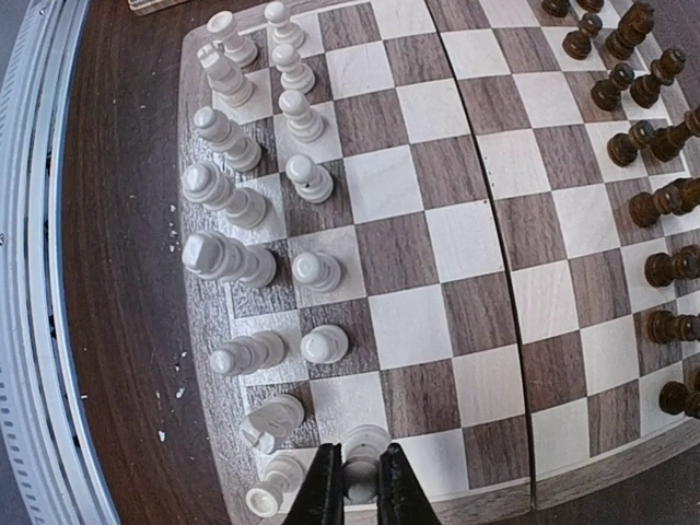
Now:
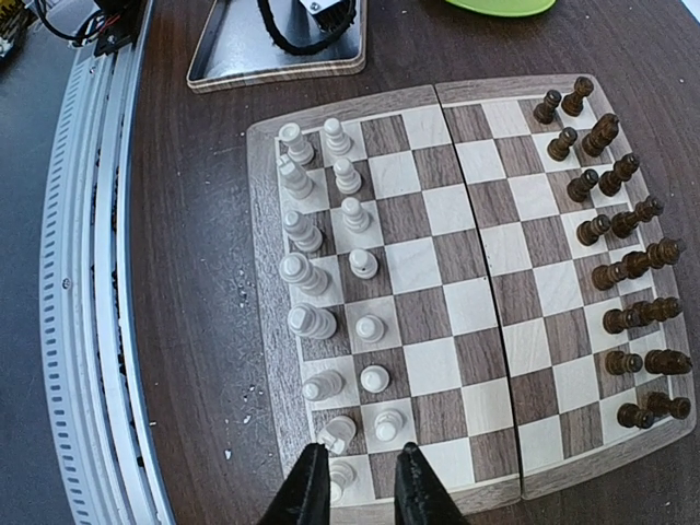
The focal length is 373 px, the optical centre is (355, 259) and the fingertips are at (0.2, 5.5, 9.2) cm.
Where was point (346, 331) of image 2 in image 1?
[289, 277]
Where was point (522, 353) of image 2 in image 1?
[538, 310]
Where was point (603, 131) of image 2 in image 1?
[634, 23]
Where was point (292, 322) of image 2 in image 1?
[188, 257]
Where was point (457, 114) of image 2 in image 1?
[444, 2]
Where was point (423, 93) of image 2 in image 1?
out of view
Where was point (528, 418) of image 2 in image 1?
[546, 402]
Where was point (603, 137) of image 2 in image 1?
[635, 30]
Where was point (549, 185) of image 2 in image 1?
[568, 86]
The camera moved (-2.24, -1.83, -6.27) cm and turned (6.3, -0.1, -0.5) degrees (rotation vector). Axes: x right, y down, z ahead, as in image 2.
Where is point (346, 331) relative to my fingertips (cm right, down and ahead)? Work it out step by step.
In image 1: (289, 277)
Lens distortion: small
With the camera's turn undone = (289, 277) rotated by (-6.3, 0.1, 0.5) degrees = (289, 318)
Shift in x = 289 - 346 = -57 px
Pixels from centre = 289 - 355 = -66 px
Depth = (focal length * move right - pixels from centre * move ahead) / shift = (373 * (-2.24) - (-66) * (-6.27)) / (-57) = (-835.52 - 413.82) / (-57) = -1249.34 / (-57) = 21.9 cm
Right of the camera = (x - centre x) * depth / focal length = (346 - 355) * 21.9 / 373 = -0.5 cm
Down from the camera = (y - centre y) * depth / focal length = (331 - 259) * 21.9 / 373 = 4.2 cm
Offset = (right, down, depth) - fingertips = (-0.5, 4.2, 21.9) - (0.2, 5.5, 9.2) = (-0.7, -1.3, 12.7) cm
Between the fingers? no
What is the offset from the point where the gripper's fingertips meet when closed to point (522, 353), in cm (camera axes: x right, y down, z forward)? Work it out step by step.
In image 1: (538, 310)
Lens distortion: too large to triangulate
Depth ~ 20.0 cm
Right of the camera ~ 9.8 cm
Down from the camera ~ 5.6 cm
Offset = (right, down, depth) - fingertips = (9.8, 5.6, 20.0) - (0.2, 5.5, 9.2) = (9.6, 0.1, 10.8) cm
Between the fingers? no
